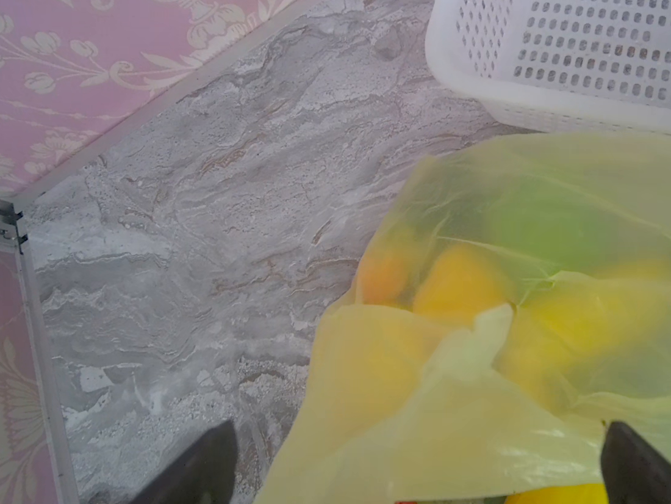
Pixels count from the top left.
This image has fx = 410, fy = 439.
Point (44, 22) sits 15.7 in from the camera.
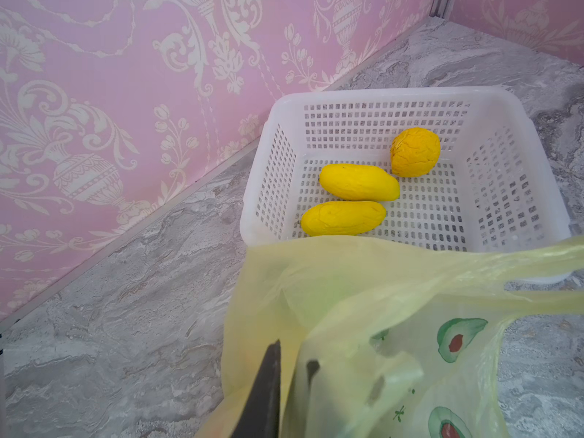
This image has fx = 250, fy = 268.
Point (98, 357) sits 14.6 in from the camera.
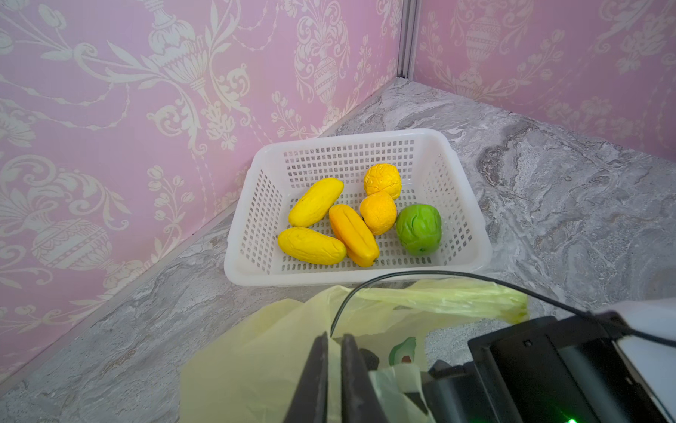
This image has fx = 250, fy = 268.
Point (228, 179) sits 21.0 in from the camera.
